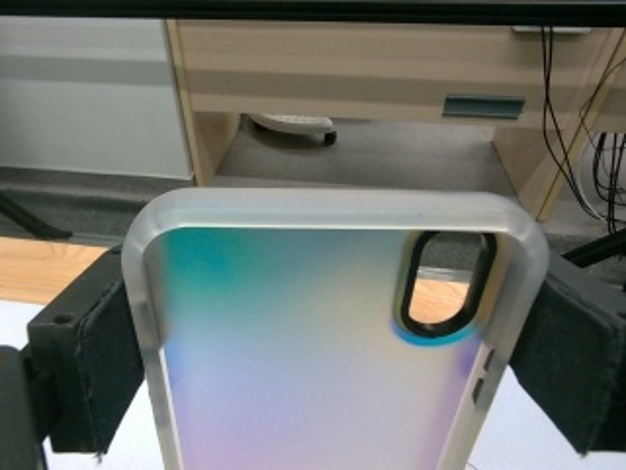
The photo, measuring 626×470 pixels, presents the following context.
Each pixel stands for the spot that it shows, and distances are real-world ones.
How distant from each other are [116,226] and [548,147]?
1.429 m

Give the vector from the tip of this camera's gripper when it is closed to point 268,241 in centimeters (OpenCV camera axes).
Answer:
(-0.8, -0.5, -4.5)

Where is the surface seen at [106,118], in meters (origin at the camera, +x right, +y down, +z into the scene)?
(-0.694, -0.391, 1.379)

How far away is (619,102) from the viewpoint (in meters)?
1.204

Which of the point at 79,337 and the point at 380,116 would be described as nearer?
the point at 79,337

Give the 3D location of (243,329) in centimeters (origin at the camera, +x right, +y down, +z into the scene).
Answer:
(-1.3, 1.7, 7.8)

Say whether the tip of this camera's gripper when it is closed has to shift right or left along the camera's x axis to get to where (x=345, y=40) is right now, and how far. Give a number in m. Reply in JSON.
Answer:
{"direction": "right", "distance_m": 0.087}

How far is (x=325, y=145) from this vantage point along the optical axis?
73.82 inches

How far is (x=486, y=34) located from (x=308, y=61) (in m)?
0.475

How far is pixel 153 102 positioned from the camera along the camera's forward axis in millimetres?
1328

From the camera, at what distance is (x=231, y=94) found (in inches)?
52.02

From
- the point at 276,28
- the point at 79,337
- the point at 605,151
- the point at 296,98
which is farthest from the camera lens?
the point at 605,151

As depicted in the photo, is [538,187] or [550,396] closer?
[550,396]

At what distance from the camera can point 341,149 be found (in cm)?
184.7

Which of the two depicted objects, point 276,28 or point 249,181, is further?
point 249,181

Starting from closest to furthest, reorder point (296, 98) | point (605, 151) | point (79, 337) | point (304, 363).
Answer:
point (79, 337) → point (304, 363) → point (296, 98) → point (605, 151)

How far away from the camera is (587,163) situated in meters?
1.471

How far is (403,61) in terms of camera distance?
1200 millimetres

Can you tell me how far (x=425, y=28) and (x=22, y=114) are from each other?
133.9cm

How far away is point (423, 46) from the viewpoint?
3.828 ft

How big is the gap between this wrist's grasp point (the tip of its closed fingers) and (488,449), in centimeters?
22.5

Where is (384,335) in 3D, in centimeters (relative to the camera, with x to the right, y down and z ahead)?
(1.3, 1.9, 8.0)

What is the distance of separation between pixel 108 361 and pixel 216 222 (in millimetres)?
30

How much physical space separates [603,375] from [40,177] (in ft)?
6.453

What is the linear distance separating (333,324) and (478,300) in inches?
1.02

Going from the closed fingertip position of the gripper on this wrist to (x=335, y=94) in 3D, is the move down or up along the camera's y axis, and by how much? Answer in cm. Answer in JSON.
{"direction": "up", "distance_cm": 42.8}

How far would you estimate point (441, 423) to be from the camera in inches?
3.61
